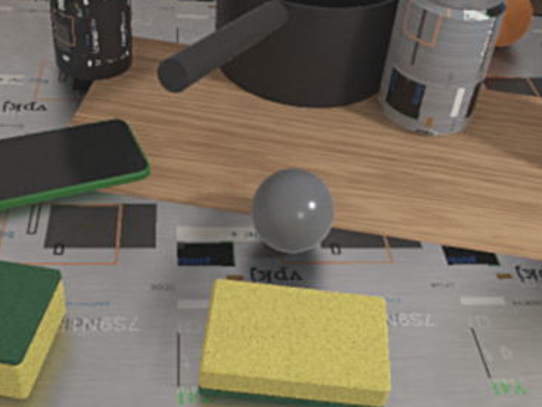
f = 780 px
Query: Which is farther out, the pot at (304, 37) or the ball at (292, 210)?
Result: The pot
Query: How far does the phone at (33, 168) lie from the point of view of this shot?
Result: 56.2 cm
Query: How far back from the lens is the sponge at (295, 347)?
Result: 44.4 cm
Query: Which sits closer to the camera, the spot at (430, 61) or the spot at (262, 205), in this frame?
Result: The spot at (262, 205)
